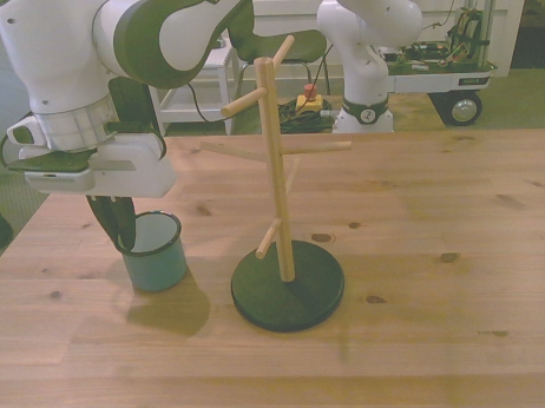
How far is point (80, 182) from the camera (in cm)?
57.7
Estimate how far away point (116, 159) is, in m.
0.55
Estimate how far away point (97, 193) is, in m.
0.59
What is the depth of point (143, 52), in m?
0.47
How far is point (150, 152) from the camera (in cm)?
53.1
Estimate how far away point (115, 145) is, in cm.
53.2
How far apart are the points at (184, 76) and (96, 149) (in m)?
0.15
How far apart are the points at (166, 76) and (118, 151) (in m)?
0.11
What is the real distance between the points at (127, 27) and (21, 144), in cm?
22.2
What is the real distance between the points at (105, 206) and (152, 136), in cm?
14.8
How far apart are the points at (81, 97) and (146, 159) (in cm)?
9.6
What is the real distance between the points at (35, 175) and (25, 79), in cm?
15.6
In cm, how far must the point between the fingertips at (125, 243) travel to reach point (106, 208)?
6.3
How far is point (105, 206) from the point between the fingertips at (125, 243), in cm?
6.6
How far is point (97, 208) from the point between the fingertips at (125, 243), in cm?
6.9
